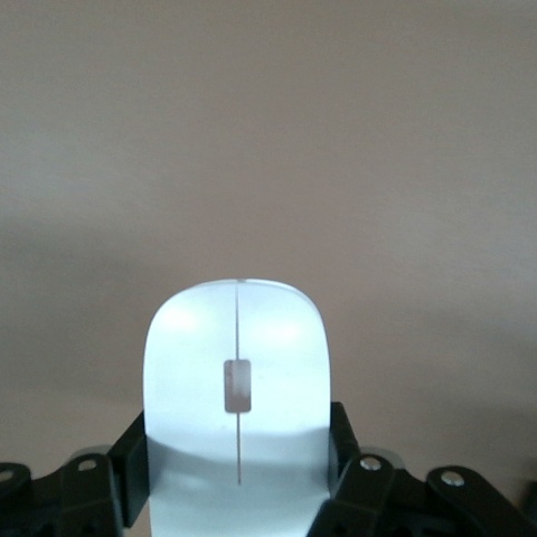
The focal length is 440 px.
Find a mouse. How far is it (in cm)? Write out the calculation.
Position in the image: (236, 366)
Edges: (144, 407), (329, 407)
Span in the image = 329 − 144 = 185 px
Actual span ≈ 5.8 cm
Distance from the camera = focal length × actual span ÷ span in the image = 440 × 5.8 ÷ 185 = 13.8 cm
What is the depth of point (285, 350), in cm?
13.5
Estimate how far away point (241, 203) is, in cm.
35.8
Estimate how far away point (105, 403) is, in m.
0.372
